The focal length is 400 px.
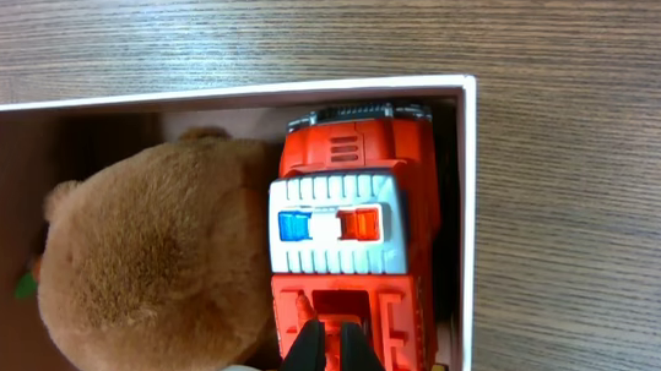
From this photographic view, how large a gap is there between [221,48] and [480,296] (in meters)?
0.163

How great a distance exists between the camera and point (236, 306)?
12.8 cm

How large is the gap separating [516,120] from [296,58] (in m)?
0.096

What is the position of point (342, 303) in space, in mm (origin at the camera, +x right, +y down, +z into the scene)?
(4, 34, 114)

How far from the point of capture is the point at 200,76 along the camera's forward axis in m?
0.192

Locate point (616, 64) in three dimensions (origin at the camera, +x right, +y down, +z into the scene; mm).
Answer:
(105, -44, 145)

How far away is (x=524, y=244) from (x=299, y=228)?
104 mm

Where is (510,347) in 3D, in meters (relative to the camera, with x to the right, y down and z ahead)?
(0.080, 0.072, 0.174)

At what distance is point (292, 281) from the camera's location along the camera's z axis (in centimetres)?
11.5

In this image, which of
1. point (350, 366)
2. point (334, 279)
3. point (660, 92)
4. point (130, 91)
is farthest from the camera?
point (130, 91)

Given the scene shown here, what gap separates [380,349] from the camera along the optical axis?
0.113 metres

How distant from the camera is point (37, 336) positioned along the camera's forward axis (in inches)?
6.76

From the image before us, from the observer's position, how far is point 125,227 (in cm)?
12.2

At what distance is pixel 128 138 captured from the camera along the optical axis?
0.207m

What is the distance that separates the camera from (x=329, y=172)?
11.7 cm

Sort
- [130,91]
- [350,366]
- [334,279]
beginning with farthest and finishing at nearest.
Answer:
[130,91], [334,279], [350,366]

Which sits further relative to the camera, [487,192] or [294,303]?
[487,192]

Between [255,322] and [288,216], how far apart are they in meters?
0.043

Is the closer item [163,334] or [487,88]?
[163,334]

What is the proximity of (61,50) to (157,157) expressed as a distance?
135 mm

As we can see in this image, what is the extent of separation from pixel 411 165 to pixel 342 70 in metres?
0.070

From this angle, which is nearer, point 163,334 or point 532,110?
point 163,334

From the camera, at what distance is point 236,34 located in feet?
0.602
